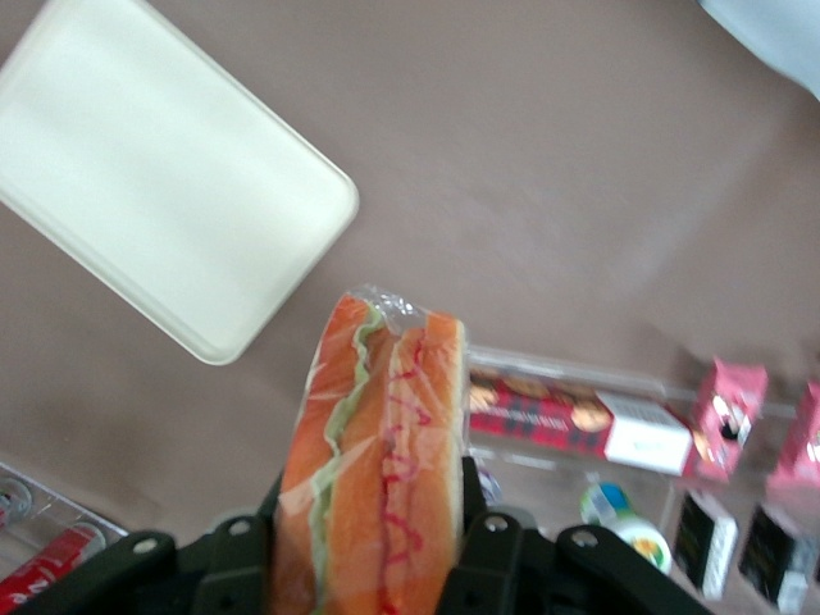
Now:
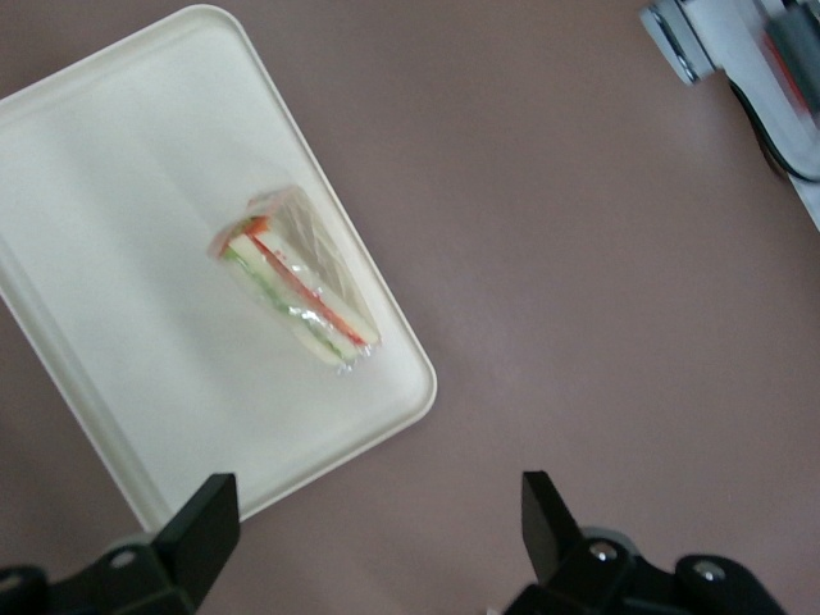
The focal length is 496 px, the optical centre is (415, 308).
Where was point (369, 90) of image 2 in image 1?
out of view
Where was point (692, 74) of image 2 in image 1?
out of view
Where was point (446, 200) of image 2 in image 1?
[309, 43]
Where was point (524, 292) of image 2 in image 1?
[394, 90]
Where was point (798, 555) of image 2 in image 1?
[694, 217]
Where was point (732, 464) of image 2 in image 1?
[614, 164]
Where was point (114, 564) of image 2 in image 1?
on the gripper
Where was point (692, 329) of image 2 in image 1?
[541, 67]
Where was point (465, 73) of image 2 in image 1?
out of view
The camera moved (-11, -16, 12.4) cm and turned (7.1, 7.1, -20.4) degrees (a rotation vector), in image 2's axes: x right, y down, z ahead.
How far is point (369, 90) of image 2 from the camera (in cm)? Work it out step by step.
In image 1: out of view, so can't triangulate
Estimated depth ≈ 41.1 cm
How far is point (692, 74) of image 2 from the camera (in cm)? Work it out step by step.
In image 1: out of view, so can't triangulate
Estimated depth ≈ 43.3 cm
